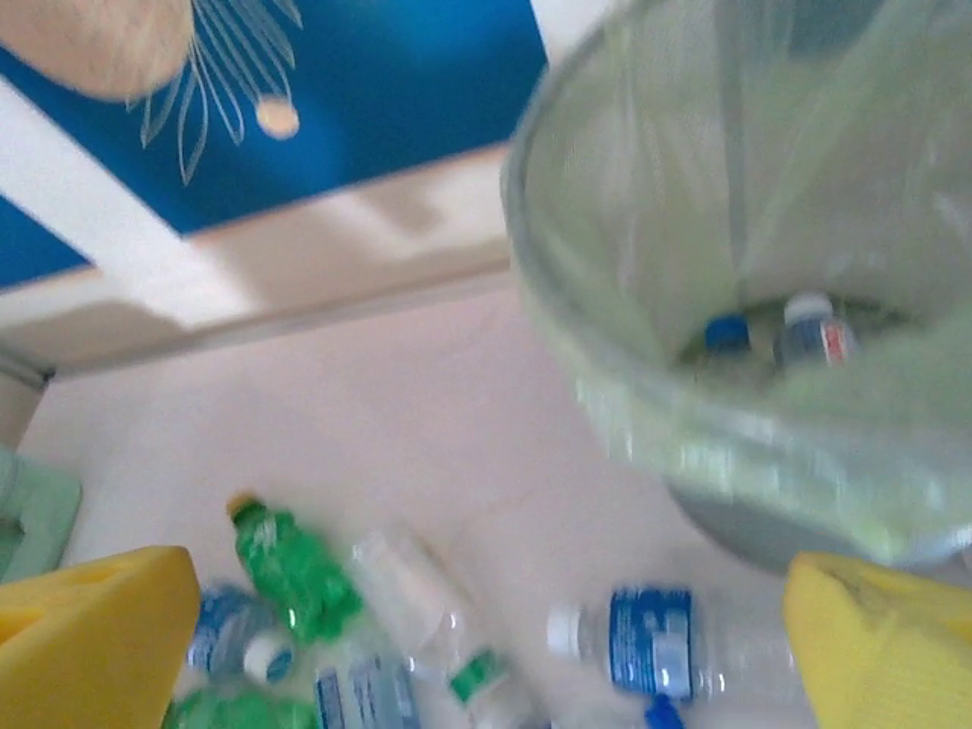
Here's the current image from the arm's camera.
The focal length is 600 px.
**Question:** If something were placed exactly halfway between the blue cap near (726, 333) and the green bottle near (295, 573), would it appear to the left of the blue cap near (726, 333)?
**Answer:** yes

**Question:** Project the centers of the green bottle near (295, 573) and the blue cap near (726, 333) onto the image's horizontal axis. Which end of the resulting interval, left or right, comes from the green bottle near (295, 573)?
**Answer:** left

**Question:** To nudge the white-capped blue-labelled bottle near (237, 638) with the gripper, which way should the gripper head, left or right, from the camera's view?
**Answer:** left

